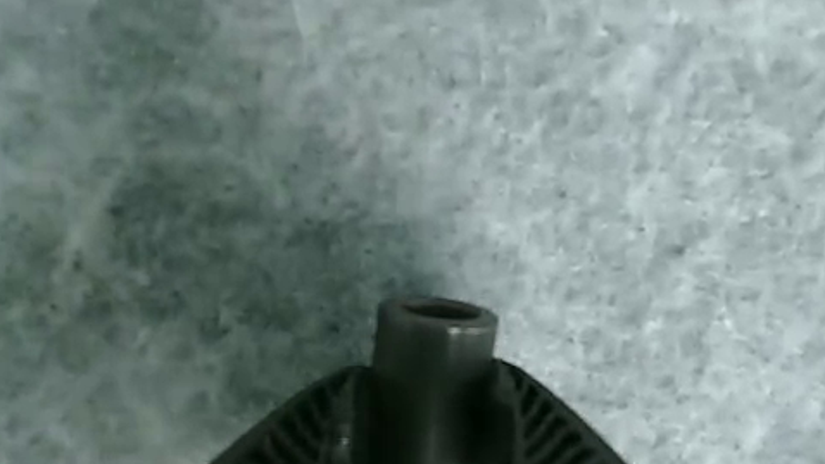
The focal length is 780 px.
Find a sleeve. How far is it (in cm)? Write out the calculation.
Position in the image: (421, 432)
Edge pixels: (352, 414), (488, 429)
Size in pixels = √((488 − 352)² + (429 − 414)²) = 137 px
Actual size ≈ 2.1 cm
Distance = focal length × actual size / size in pixels = 780 × 2.1 / 137 = 12.0 cm
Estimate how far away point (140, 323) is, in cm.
14.4
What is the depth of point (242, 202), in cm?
14.5
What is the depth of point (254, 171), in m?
0.145
